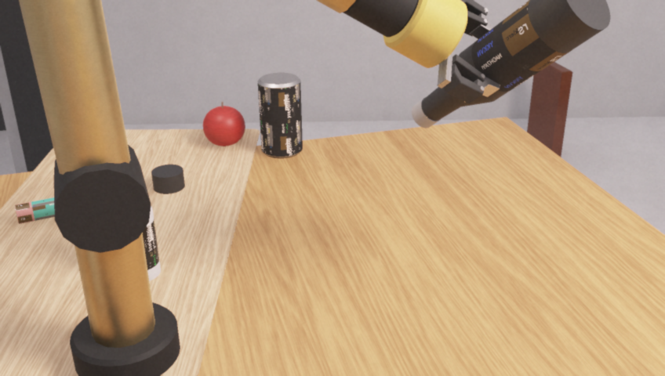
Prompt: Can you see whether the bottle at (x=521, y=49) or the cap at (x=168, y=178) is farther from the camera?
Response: the cap

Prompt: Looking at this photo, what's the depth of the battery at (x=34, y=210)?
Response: roughly 97.7 cm

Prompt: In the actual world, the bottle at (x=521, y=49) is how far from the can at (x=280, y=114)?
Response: roughly 52.0 cm

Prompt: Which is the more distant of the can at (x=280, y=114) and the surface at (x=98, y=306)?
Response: the can at (x=280, y=114)

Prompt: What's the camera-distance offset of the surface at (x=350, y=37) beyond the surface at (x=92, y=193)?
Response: roughly 278.2 cm

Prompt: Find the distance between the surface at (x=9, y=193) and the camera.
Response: roughly 106.7 cm

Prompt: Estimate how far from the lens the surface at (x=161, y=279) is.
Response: roughly 86.2 cm

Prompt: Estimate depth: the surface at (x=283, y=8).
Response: roughly 332.7 cm

